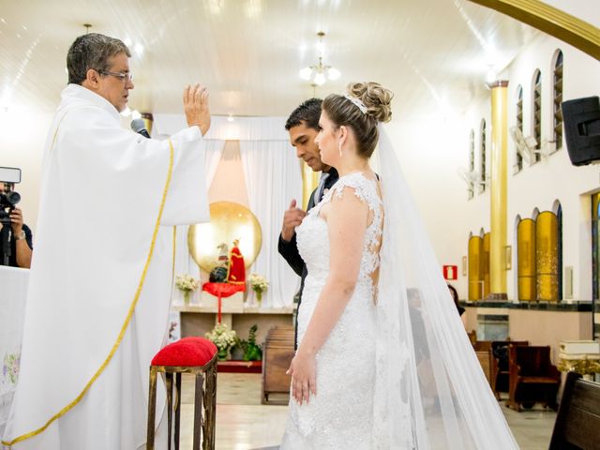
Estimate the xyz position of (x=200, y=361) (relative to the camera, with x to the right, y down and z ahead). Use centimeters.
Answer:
(-43, 59, 328)

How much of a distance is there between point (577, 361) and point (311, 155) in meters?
4.37

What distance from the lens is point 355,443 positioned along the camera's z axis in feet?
8.96

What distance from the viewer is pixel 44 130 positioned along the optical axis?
16734 mm

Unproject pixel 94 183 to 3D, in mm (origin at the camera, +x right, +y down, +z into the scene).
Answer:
(-855, -173, 3135)

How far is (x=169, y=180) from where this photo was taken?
10.6ft

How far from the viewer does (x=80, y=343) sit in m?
3.06

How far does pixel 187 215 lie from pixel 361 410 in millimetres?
1134

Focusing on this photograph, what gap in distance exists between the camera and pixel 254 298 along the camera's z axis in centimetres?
1641

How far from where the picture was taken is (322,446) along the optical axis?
272 centimetres

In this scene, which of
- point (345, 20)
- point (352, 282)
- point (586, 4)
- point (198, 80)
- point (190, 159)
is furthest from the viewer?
point (198, 80)

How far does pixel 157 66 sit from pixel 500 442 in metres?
11.7

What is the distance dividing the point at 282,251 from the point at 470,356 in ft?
3.57

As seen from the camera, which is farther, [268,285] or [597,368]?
[268,285]

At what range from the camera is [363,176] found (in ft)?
9.17

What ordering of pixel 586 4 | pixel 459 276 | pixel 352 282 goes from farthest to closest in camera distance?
pixel 459 276 → pixel 586 4 → pixel 352 282

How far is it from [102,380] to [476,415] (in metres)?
1.47

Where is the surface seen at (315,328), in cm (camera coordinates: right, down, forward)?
(6, 37, 270)

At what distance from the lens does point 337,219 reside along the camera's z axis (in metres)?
2.70

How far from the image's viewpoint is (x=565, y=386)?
2.36 metres

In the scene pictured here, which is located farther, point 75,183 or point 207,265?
point 207,265

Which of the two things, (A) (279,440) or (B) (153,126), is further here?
(B) (153,126)

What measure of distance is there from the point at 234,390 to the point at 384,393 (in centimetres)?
804
